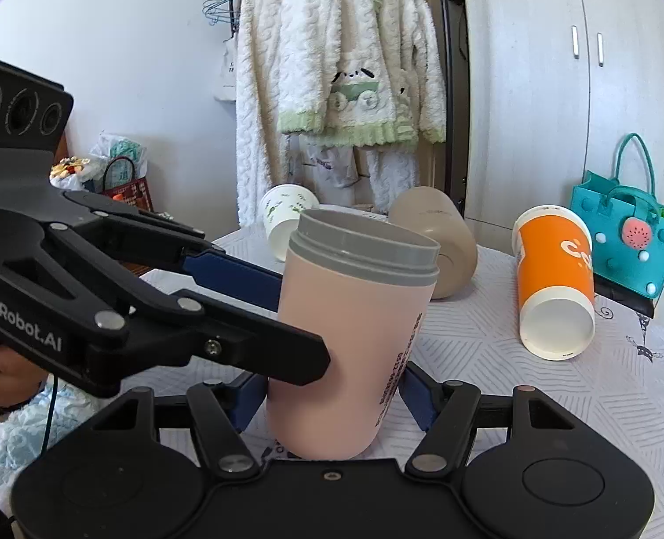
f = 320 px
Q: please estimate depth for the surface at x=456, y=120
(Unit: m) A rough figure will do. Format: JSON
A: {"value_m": 0.93}
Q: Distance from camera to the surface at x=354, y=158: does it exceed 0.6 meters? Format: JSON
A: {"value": true}
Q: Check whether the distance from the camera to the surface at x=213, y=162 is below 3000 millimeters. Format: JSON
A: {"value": true}
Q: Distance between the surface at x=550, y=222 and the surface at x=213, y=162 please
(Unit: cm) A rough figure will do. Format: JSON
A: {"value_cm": 141}
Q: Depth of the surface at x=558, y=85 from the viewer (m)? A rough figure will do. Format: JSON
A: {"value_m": 0.61}
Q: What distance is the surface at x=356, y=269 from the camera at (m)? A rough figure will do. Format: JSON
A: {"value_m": 0.10}
